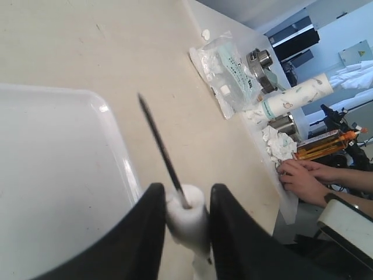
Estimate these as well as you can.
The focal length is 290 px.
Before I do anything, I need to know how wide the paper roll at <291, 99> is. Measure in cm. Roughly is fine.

6

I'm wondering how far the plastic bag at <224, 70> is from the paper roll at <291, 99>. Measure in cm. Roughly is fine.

24

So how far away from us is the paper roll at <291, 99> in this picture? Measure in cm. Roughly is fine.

86

